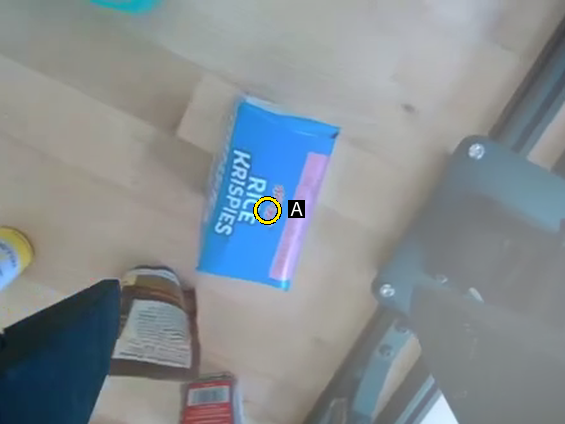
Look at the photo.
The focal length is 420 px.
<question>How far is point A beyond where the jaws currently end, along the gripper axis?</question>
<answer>Approx. 59 mm</answer>
